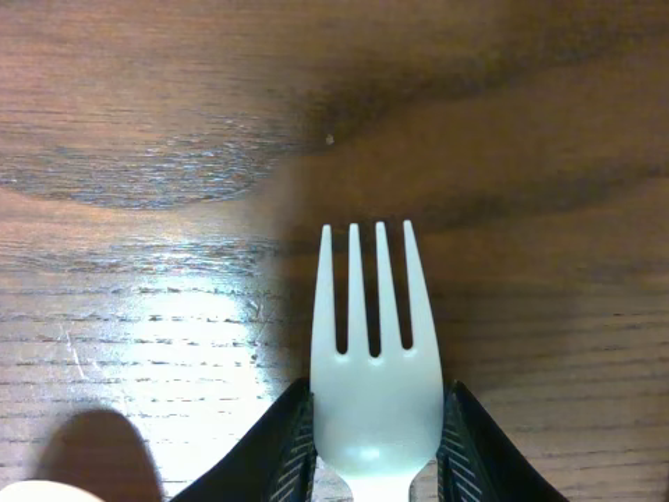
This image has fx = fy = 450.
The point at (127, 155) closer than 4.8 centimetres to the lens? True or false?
false

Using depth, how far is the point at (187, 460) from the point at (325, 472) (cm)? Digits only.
3.1

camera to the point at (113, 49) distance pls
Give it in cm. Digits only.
8.3

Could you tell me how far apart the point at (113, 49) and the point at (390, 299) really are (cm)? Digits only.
6.8

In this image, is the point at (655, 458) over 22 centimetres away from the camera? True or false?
false

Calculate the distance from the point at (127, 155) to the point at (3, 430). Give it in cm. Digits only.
6.9

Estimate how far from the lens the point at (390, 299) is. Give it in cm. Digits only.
8.9

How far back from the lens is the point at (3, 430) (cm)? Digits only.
10.5

